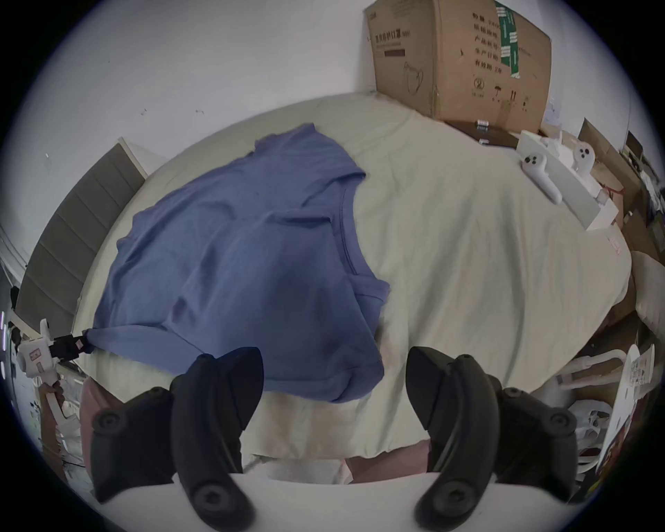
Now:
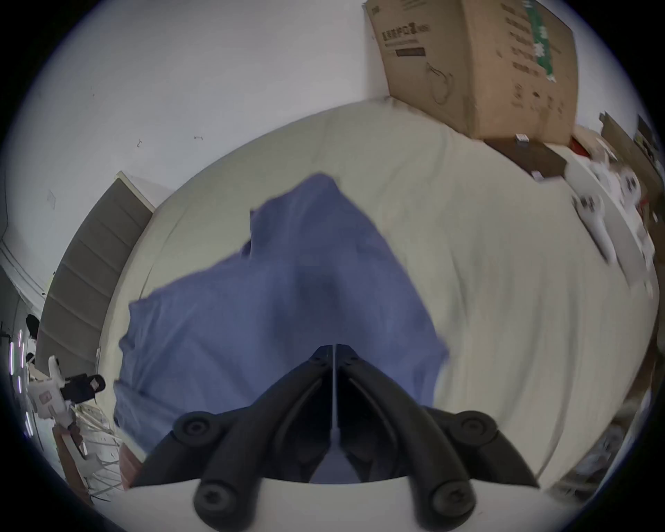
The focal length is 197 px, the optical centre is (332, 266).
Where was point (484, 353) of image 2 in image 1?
[416, 222]
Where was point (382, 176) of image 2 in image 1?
[350, 134]
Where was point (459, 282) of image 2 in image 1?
[395, 184]
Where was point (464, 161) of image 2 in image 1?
[419, 129]
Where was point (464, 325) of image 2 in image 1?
[398, 205]
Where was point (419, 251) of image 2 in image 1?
[367, 169]
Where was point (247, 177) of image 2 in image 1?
[243, 140]
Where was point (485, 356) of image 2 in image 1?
[417, 225]
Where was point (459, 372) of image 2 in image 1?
[394, 232]
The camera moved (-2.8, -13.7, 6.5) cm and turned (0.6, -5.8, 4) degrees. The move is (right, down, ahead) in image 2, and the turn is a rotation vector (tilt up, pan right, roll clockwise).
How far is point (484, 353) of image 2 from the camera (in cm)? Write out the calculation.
Same point in image 1: (416, 222)
Lens distortion: too large to triangulate
Depth by eye ≈ 13.6 cm
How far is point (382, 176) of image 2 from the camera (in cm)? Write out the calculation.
Same point in image 1: (350, 134)
Lens distortion: too large to triangulate
Depth by eye ≈ 30.4 cm
